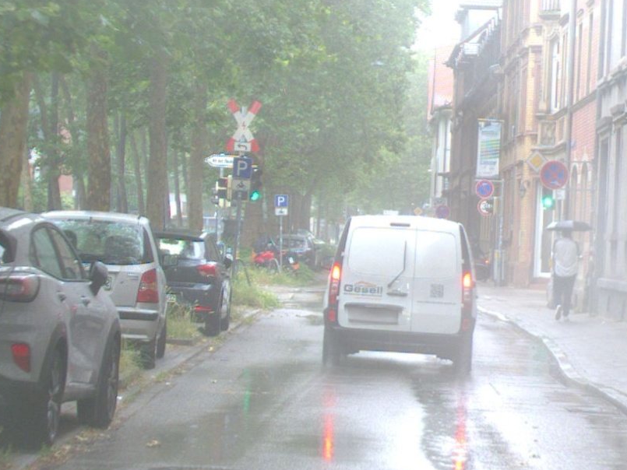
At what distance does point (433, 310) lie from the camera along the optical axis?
30.1m

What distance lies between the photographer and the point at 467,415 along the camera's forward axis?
98.8ft

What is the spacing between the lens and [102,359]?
18.3m

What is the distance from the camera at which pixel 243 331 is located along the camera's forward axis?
36272mm

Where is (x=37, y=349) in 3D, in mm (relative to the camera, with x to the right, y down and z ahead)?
(-1695, 705, 16502)

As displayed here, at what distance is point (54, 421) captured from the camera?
16.6m

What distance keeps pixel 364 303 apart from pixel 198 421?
9.80 m

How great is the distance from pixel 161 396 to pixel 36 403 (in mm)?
6353

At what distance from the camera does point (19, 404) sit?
16.6 meters

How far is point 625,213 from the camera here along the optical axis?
55925 millimetres

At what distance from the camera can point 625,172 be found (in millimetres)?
55973

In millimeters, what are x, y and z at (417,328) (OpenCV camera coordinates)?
(1170, 1050, 30102)

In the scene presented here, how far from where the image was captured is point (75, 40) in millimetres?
14235

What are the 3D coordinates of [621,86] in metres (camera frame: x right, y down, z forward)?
(6.39, -3.06, 55.25)
